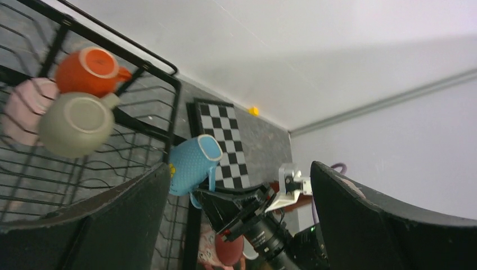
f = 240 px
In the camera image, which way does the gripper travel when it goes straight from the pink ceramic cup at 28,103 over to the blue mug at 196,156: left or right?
Right
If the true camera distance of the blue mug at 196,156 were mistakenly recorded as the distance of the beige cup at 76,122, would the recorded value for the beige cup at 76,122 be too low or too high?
Too high
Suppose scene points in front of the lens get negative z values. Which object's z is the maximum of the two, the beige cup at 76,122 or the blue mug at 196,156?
The beige cup
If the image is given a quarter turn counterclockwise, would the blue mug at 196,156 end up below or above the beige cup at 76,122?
Above
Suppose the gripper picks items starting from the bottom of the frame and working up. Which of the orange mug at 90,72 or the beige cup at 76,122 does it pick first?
The beige cup
